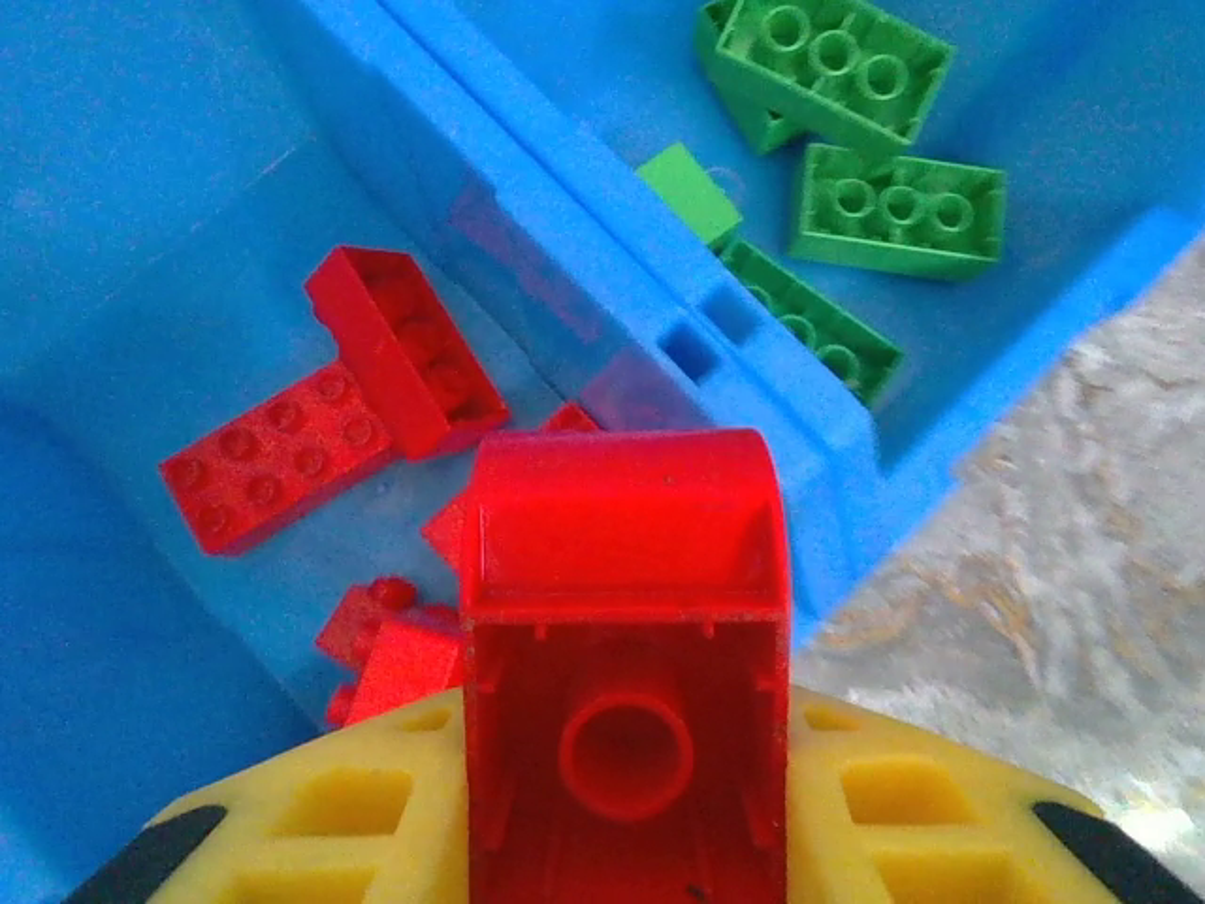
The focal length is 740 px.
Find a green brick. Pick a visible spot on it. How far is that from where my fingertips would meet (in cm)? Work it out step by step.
Where the fingertips would meet: pixel (622, 731), depth: about 9.3 cm
Green brick: pixel (906, 215), depth: about 23.7 cm
Ahead = object depth - fingertip depth = 23.7 - 9.3 = 14.4 cm
Right of the fingertips: about 9.4 cm
Down from the fingertips: about -11.2 cm
Total distance = sqrt(ahead^2 + right^2 + down^2) = sqrt(14.4^2 + 9.4^2 + (-11.2)^2) = 20.5 cm
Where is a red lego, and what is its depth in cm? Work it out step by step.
Pixel: (626, 575)
Opposite edges: (467, 667), (787, 667)
Apparent size = 787 - 467 = 320 px
Actual size: about 3.1 cm
Distance from the camera = focal length * actual size / apparent size = 740 * 3.1 / 320 = 7.2 cm
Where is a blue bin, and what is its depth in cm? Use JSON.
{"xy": [194, 145], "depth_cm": 21.6}
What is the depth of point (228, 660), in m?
0.212
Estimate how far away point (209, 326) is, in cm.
24.3
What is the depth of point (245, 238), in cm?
24.7
